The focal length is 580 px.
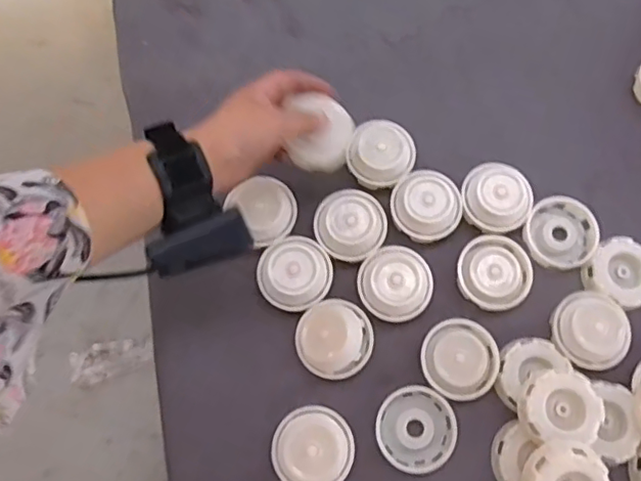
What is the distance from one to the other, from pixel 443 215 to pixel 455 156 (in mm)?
98

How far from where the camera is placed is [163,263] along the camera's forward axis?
43.2 cm

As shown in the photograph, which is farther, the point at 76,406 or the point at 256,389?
the point at 76,406

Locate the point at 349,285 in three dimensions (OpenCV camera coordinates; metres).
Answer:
(0.027, 0.042, 0.548)

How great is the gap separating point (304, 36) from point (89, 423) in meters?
1.107

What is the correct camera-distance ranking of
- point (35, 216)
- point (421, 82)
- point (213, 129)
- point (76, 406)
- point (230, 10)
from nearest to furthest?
1. point (35, 216)
2. point (213, 129)
3. point (421, 82)
4. point (230, 10)
5. point (76, 406)

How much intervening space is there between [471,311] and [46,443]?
3.867 feet

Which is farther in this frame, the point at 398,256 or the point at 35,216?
the point at 398,256

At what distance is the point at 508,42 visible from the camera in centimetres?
64.8

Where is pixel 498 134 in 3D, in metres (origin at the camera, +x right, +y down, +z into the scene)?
(0.192, -0.114, 0.615)

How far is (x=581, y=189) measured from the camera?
577mm

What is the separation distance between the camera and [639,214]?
0.569m

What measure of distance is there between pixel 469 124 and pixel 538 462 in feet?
1.121

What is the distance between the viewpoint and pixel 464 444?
504 millimetres

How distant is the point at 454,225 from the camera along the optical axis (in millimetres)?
548

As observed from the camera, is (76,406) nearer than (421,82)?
No

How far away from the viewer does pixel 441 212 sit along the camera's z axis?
52.9 cm

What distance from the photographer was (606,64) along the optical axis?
623 millimetres

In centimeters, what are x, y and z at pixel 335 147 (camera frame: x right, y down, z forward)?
(1.4, -8.5, 52.8)

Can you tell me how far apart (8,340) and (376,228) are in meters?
0.305

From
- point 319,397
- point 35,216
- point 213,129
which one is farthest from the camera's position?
point 319,397

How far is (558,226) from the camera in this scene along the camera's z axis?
1.794 ft

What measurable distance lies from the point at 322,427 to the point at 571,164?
14.51 inches
